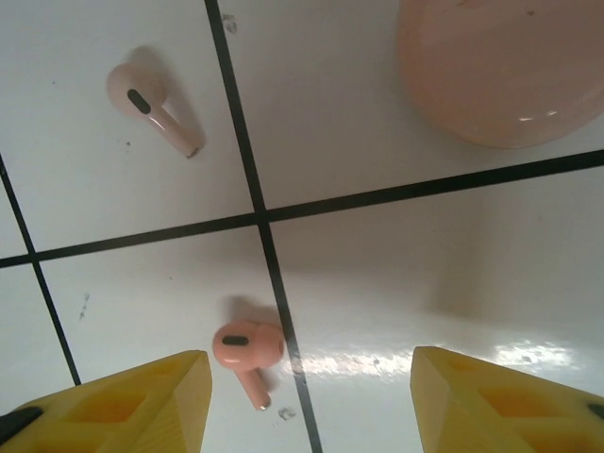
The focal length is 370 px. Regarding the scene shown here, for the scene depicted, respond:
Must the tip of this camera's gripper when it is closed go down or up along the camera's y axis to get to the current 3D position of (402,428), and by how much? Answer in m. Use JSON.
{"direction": "down", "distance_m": 0.029}

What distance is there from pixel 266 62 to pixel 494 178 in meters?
0.069

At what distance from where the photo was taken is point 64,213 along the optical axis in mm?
136

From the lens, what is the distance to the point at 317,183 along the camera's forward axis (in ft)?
0.355

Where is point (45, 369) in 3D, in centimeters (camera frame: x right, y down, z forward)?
(-11.0, 6.0, 15.9)

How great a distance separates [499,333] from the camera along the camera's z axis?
10.3cm

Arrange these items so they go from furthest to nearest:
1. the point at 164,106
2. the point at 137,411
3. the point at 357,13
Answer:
the point at 164,106 → the point at 357,13 → the point at 137,411

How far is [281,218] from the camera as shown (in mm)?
114

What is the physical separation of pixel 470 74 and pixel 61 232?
0.472ft

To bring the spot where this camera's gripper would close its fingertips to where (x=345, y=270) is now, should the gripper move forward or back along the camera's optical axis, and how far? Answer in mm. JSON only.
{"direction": "forward", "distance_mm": 19}

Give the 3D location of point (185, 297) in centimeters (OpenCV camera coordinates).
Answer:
(-4.1, 2.4, 13.0)

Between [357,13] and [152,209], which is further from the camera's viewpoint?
[152,209]

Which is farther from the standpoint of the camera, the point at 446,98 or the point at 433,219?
the point at 433,219

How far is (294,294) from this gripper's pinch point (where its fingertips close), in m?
0.029

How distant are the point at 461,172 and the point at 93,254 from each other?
12.8 cm

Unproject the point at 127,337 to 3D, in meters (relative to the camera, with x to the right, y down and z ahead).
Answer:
(-0.067, 0.041, 0.142)

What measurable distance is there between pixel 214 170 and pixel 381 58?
58mm

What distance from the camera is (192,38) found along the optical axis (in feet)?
0.355

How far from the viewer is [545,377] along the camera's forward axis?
10.3 centimetres

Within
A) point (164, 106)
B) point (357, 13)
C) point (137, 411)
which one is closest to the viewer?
point (137, 411)

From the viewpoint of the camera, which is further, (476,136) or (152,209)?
(152,209)

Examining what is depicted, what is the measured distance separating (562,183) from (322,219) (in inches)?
2.43

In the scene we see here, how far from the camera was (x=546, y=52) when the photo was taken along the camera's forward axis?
70 millimetres

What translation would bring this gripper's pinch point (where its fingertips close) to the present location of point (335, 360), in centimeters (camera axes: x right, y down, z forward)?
(0.9, 0.8, 2.7)

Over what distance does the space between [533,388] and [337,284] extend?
0.186ft

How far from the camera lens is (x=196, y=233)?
0.403ft

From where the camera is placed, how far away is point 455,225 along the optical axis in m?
0.100
